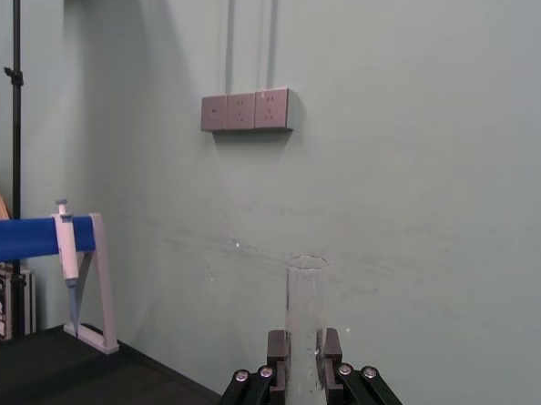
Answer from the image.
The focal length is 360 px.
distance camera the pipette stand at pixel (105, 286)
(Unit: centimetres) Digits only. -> 73
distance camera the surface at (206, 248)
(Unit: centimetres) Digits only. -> 100
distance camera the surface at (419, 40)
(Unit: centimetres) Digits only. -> 67
